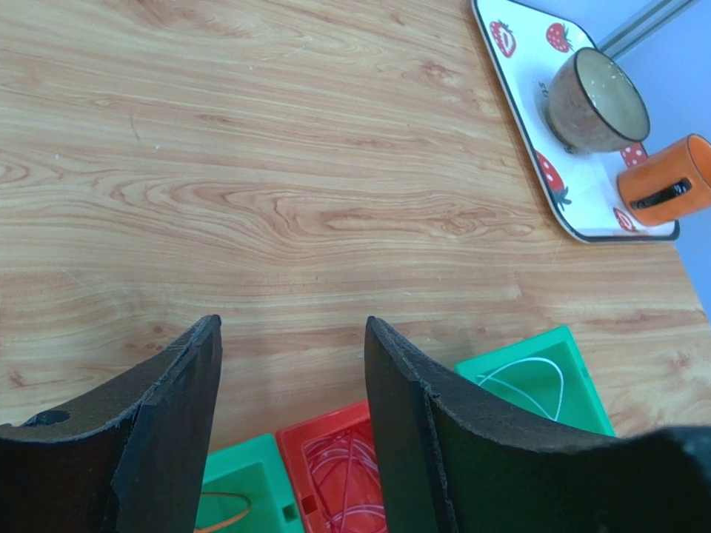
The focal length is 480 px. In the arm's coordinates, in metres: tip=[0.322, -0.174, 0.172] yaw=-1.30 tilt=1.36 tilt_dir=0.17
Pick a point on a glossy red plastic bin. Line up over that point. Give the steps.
Glossy red plastic bin: at (342, 478)
Spot straight below the gripper: (173, 414)
Gap right in the picture ≈ 0.113 m
Gap up in the picture ≈ -0.031 m
Picture right, in the arm's axes = (cos(yaw), sin(yaw)) = (cos(-1.30), sin(-1.30)) = (0.267, -0.964)
Picture up, in the arm's axes = (-sin(yaw), cos(yaw)) = (0.964, 0.267)
Move = gap right × picture right + gap up × picture up = 0.113 × (0.267, -0.964) + (-0.031) × (0.964, 0.267) = (0.000, -0.117) m
Target = tip + move = (0.322, -0.174) + (0.000, -0.117) = (0.322, -0.291) m
Length of the move = √(0.000² + (-0.117)²) = 0.117 m
Lined up before the move (within 0.02 m)? 0.117 ≥ 0.02, so no
